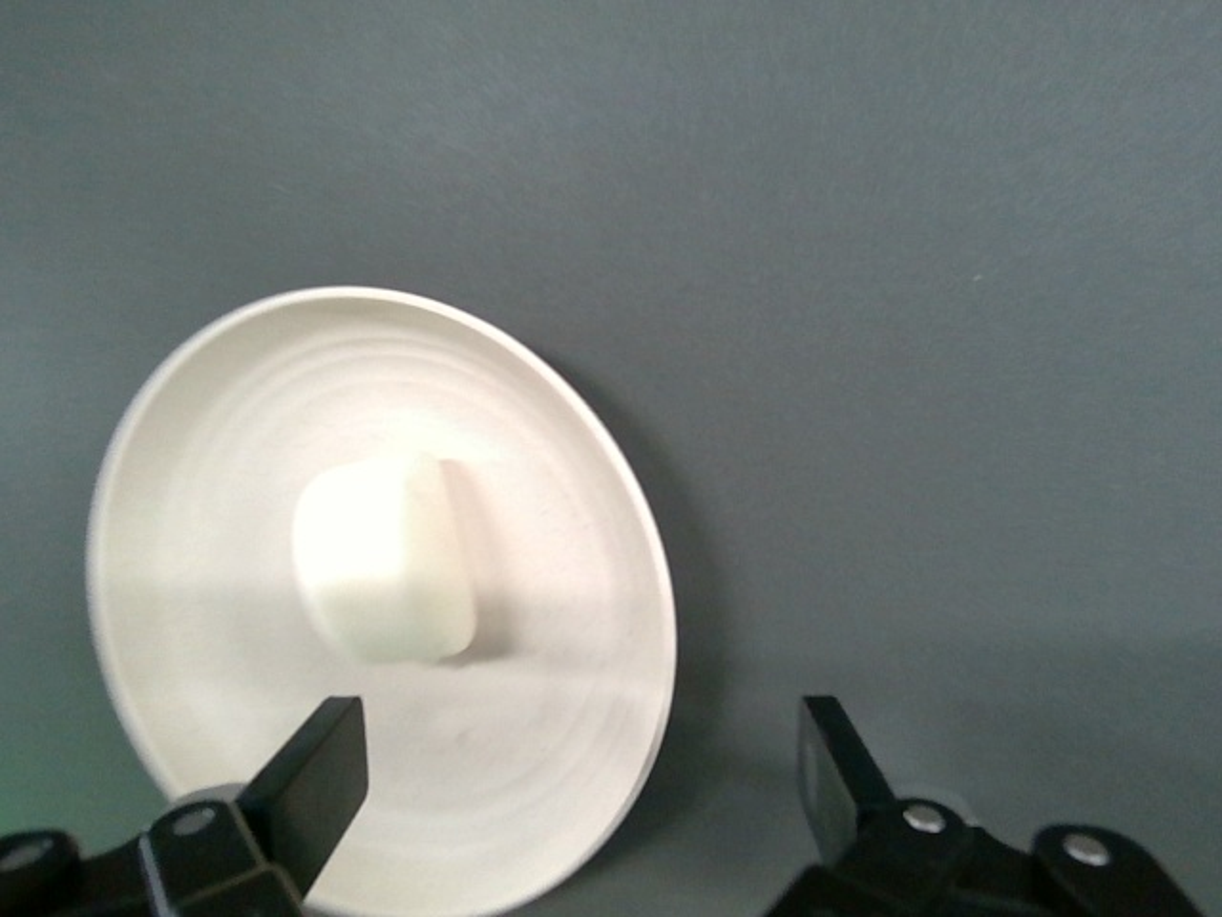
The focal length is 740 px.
required jaw opening for the bun at column 382, row 560 (inches):
1.9
the plate at column 554, row 574 z distance from camera (inches):
9.1
the bun at column 382, row 560 camera depth (inches):
8.0
